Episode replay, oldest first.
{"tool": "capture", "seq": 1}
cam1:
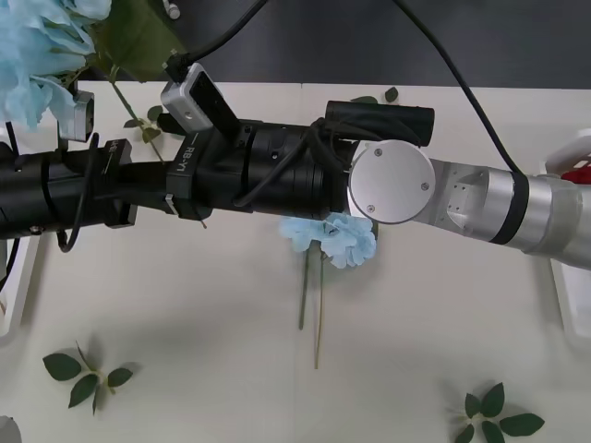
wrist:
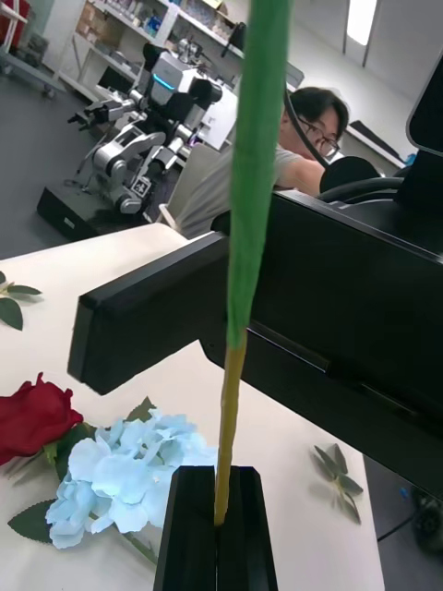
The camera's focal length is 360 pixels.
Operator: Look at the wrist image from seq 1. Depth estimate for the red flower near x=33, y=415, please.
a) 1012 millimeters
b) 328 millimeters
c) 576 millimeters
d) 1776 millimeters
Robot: b) 328 millimeters
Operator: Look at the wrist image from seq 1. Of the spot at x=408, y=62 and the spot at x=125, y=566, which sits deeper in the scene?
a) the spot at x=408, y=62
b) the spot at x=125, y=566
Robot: a) the spot at x=408, y=62
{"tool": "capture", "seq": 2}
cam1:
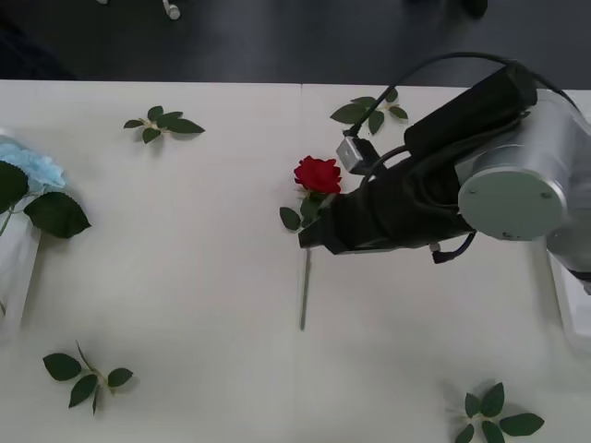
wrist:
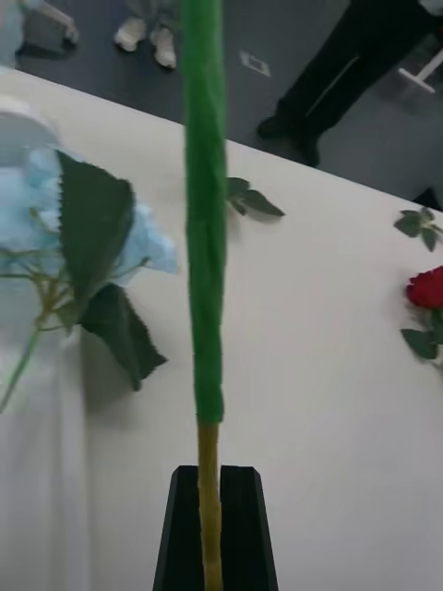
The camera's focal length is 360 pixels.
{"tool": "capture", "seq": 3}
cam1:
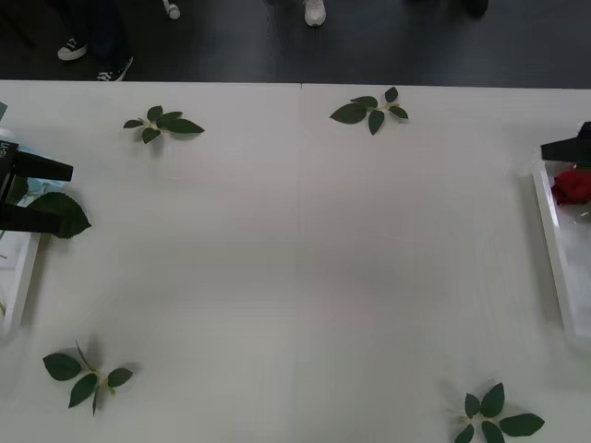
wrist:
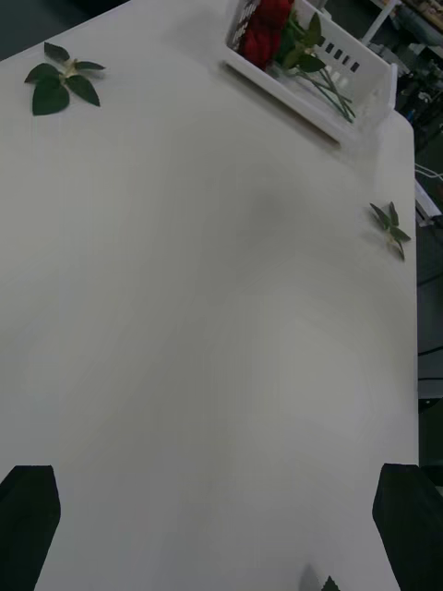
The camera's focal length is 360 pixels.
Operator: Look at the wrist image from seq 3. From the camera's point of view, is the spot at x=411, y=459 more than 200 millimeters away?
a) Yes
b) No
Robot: a) Yes
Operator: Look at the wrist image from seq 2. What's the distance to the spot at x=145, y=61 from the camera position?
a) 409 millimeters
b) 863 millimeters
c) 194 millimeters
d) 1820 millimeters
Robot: d) 1820 millimeters
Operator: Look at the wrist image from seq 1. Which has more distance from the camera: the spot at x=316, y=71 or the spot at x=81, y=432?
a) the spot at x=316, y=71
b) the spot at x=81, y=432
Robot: a) the spot at x=316, y=71
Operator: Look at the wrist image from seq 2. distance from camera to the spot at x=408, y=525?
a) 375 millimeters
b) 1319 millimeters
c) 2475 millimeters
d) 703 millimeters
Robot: a) 375 millimeters
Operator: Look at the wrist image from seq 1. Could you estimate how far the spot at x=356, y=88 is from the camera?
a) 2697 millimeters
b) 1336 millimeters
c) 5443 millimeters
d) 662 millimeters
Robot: c) 5443 millimeters
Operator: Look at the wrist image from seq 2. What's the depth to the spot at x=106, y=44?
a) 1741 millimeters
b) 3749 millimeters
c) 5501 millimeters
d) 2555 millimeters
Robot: a) 1741 millimeters
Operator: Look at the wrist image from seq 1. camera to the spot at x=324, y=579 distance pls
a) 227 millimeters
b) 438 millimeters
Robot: b) 438 millimeters
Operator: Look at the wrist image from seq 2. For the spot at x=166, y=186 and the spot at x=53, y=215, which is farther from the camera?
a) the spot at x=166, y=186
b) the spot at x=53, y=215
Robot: a) the spot at x=166, y=186
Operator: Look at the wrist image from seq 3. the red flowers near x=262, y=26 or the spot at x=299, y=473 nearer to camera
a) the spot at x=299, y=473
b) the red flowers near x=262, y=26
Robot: a) the spot at x=299, y=473
